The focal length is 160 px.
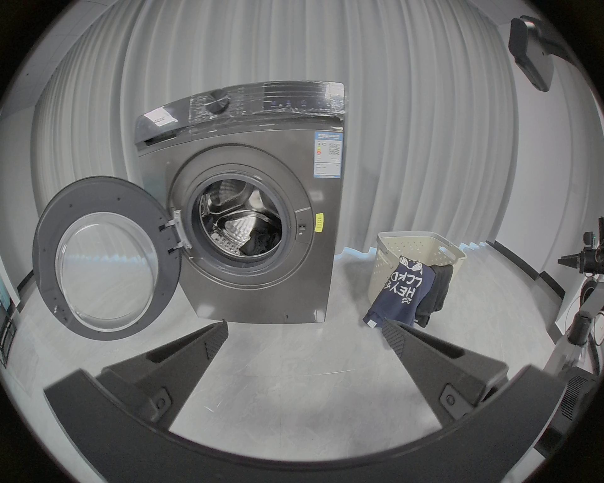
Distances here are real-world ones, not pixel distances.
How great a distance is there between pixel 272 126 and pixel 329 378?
774 mm

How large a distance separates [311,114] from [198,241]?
0.479m

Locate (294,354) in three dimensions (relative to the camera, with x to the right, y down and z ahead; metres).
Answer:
(-0.027, 0.437, 0.550)

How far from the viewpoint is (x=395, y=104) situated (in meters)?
0.691

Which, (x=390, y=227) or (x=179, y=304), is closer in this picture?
(x=179, y=304)

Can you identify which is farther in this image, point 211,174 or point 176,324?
point 176,324

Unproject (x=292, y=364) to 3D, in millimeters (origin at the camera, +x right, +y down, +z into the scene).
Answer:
(-35, 457, 512)

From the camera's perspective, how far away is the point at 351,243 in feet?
3.885

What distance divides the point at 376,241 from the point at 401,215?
10.40 inches

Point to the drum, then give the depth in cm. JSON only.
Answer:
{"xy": [241, 220], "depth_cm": 74.5}

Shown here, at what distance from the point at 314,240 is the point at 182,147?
1.446 feet

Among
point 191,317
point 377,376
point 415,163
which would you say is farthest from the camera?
point 415,163

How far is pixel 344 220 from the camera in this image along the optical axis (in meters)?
1.060

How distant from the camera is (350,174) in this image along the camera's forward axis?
91.2 cm

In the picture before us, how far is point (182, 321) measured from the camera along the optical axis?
2.057 ft

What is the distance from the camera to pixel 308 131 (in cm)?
32.9

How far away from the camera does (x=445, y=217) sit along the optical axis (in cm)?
104.7

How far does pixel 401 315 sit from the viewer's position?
510 mm
